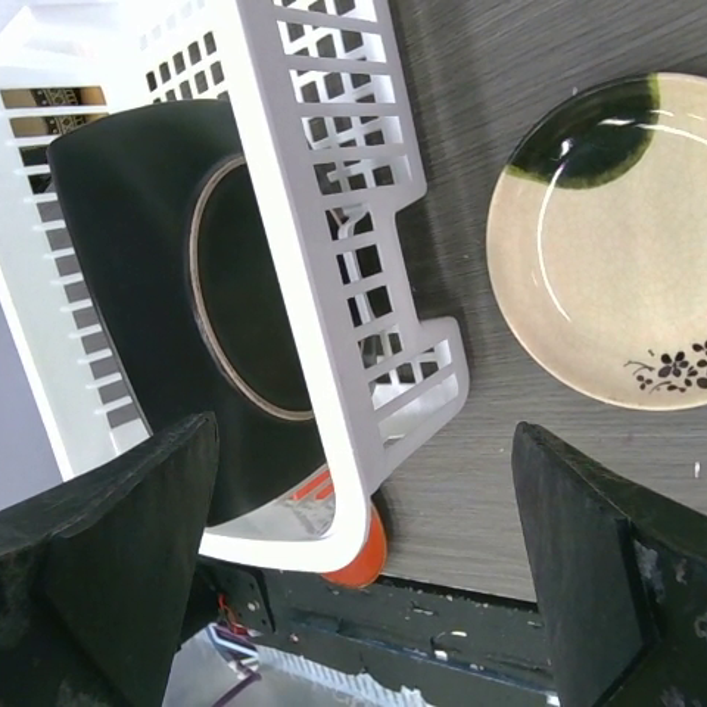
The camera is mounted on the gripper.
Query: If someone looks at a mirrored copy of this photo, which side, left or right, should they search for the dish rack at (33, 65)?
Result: right
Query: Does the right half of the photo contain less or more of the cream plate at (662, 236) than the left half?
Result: more
